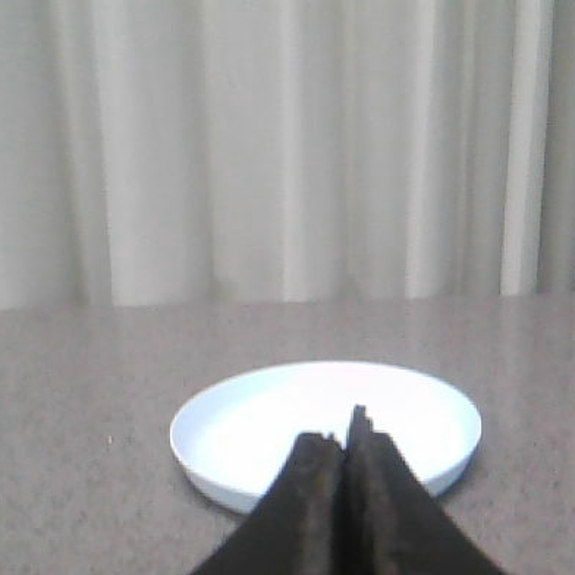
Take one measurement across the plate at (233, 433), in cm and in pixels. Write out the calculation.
Real size ≈ 17.9 cm
Edges: (172, 446), (480, 418)
Size in the image = √((480 - 172)² + (446 - 418)²) = 309 px
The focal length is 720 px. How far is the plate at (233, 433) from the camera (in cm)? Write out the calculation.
Distance from the camera = focal length · real size / size in the image = 720 · 17.9 / 309 = 41.7 cm
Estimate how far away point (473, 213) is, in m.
0.770
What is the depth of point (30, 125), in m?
0.705
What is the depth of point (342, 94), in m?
0.724
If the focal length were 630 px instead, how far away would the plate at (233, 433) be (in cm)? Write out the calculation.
Distance from the camera = focal length · real size / size in the image = 630 · 17.9 / 309 = 36.5 cm
